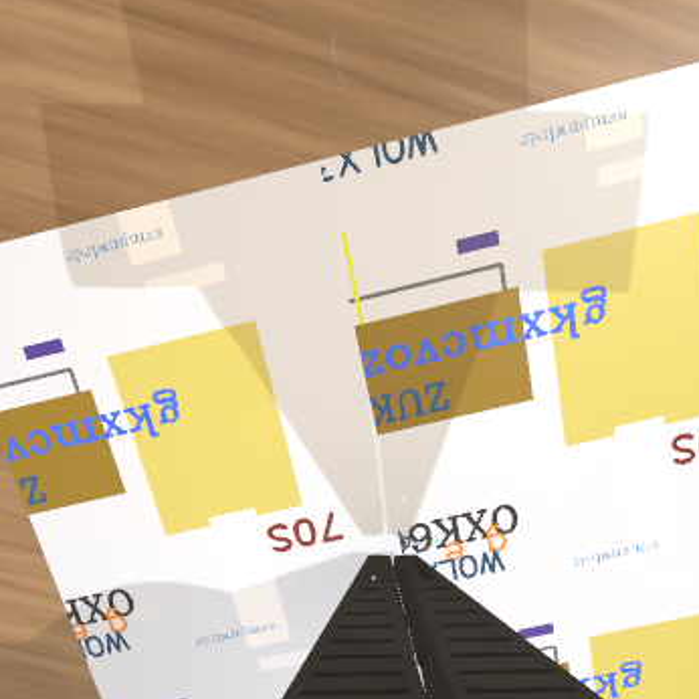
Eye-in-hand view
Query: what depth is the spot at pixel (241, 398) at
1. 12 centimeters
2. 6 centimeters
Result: 1
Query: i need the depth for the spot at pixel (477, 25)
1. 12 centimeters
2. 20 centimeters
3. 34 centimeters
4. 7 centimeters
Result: 1
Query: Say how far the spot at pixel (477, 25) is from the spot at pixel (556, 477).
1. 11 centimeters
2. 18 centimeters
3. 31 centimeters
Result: 1
